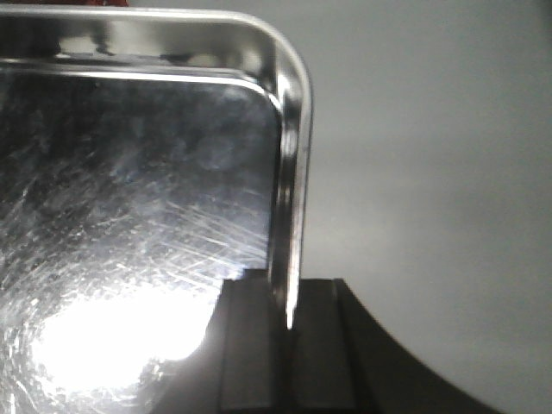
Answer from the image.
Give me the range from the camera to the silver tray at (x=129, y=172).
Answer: around 0.177 metres
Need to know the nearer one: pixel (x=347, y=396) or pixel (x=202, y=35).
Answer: pixel (x=347, y=396)
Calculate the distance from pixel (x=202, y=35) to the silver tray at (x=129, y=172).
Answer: around 0.062 metres
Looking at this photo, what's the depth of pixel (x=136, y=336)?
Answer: around 0.163 metres
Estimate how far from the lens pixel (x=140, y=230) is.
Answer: around 0.174 metres
